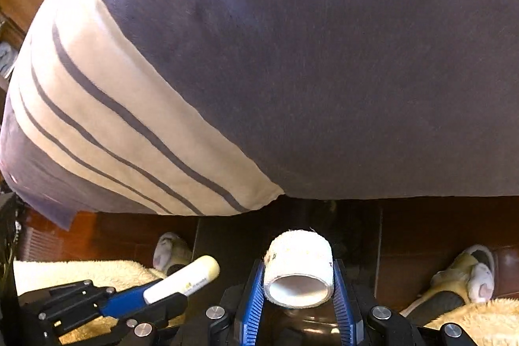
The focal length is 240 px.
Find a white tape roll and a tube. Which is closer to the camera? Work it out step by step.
White tape roll: pixel (298, 271), depth: about 10.2 cm
Tube: pixel (186, 280), depth: about 16.0 cm
Comparison: 10.2 < 16.0
Closer: white tape roll
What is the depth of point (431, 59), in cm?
6.4
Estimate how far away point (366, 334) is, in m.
0.068
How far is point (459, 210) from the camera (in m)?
0.381
